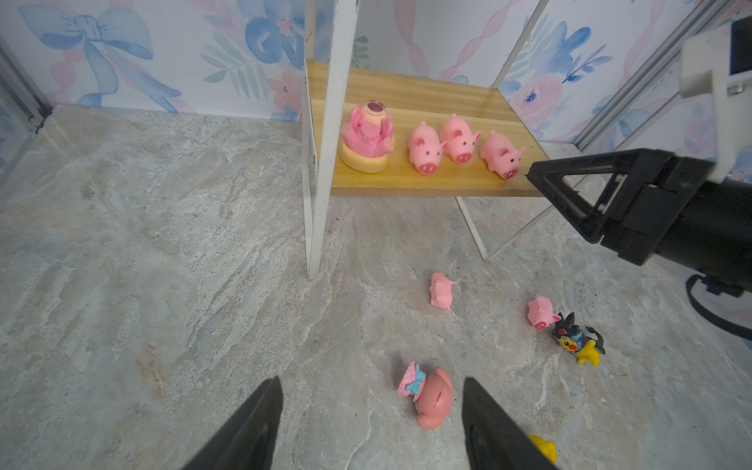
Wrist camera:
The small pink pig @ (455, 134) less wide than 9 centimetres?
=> yes
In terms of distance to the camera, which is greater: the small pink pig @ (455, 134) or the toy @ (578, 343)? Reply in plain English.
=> It's the toy.
